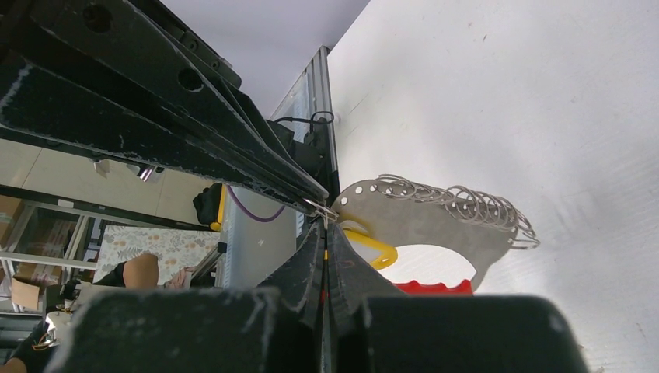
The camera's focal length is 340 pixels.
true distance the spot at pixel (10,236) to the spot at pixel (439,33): 121.9 in
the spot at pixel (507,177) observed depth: 11.8 in
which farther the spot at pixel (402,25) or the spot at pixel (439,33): the spot at pixel (402,25)
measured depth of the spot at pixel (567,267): 9.5 in
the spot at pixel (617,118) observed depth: 9.5 in
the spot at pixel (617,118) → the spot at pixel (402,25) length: 13.4 in
